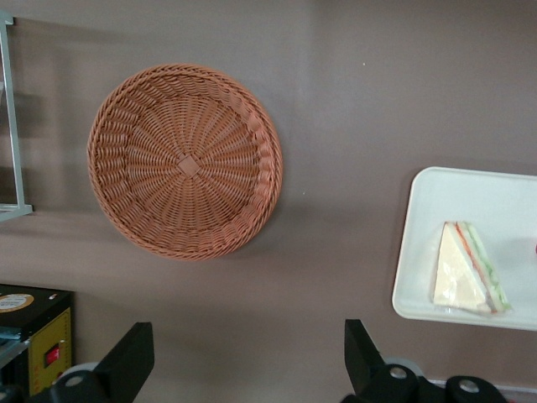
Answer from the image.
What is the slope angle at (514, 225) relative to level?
About 0 deg.
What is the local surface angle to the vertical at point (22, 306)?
About 0 deg.
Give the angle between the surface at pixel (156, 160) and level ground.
About 1 deg.
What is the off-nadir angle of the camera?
About 10 deg.
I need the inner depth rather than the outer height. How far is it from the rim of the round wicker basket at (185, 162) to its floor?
About 5 cm.
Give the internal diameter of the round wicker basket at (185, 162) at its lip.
About 28 cm.
